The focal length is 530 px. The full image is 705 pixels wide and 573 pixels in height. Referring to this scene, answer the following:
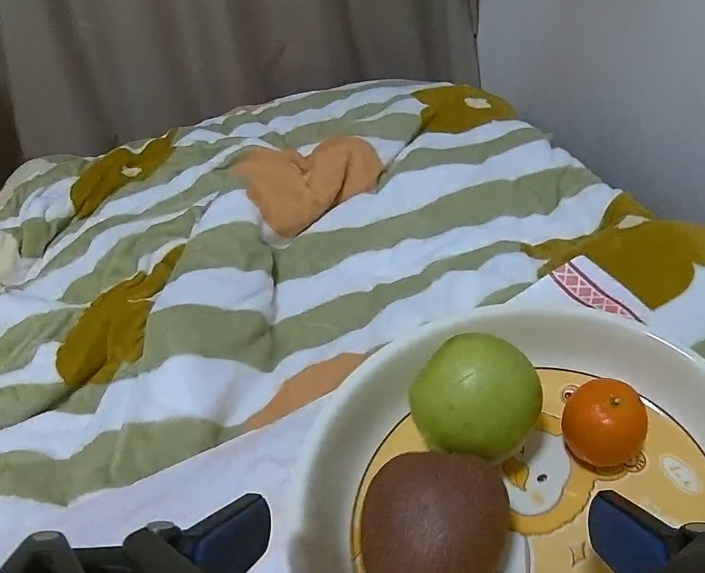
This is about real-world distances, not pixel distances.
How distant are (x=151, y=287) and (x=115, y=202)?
324mm

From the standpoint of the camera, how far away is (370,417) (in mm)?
220

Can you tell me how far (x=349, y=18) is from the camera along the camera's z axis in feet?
3.98

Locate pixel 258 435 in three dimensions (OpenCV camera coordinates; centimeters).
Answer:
(-5.2, 7.8, 27.3)

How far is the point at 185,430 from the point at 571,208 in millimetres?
533

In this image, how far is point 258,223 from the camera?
67.2 cm

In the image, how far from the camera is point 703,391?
0.20 metres

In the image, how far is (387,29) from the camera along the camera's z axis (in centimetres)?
124.2

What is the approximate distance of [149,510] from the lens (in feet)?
0.78

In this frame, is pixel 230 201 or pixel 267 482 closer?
pixel 267 482

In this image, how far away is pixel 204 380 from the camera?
480 mm

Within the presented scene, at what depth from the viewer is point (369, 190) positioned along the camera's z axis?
76.8 centimetres

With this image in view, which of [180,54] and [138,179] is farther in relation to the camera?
[180,54]

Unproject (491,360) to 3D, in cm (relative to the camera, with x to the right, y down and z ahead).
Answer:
(5.2, 2.8, 19.4)

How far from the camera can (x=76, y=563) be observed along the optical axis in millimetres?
77

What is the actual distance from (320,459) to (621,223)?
1.516 feet

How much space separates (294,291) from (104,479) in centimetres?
31.4

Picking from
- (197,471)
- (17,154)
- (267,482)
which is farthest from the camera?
(17,154)

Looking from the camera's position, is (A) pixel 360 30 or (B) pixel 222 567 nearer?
(B) pixel 222 567

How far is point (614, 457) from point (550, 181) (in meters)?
0.59

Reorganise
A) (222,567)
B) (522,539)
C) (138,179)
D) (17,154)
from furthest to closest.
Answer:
(17,154), (138,179), (522,539), (222,567)

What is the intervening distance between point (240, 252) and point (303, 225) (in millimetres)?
118

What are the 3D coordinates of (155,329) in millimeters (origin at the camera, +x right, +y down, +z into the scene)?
(-206, 38, 527)
